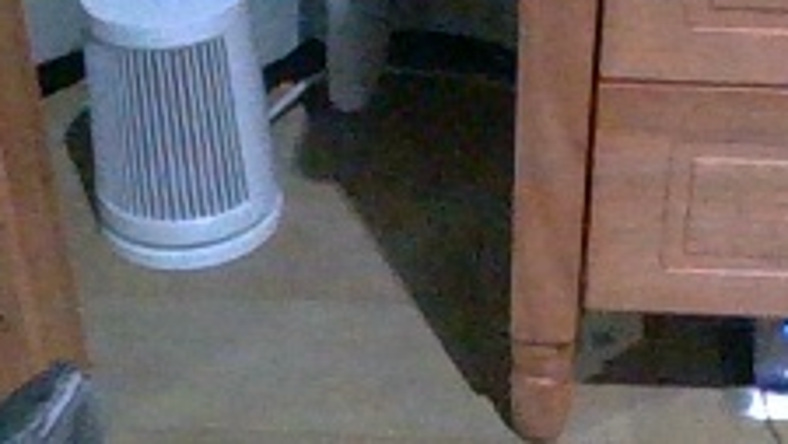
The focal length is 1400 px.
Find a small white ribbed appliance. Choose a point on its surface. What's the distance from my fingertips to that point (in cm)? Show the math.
Where the fingertips would meet: at (649, 429), depth ≈ 10.2 cm
Small white ribbed appliance: at (183, 134), depth ≈ 89.6 cm
Forward = object depth - fingertip depth = 89.6 - 10.2 = 79.4 cm
Right of the fingertips ≈ -22.8 cm
Down from the fingertips ≈ -2.2 cm
Distance = √(forward² + right² + down²) = √(79.4² + (-22.8)² + (-2.2)²) = 82.6 cm
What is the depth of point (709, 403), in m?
0.843
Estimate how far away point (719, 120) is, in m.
0.726
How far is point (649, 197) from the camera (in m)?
0.760
